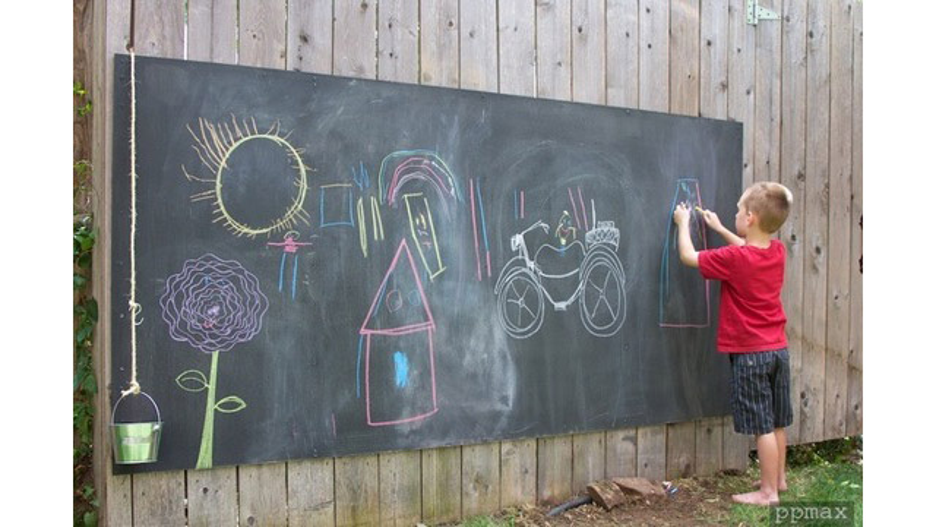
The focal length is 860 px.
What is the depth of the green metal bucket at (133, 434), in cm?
311.5
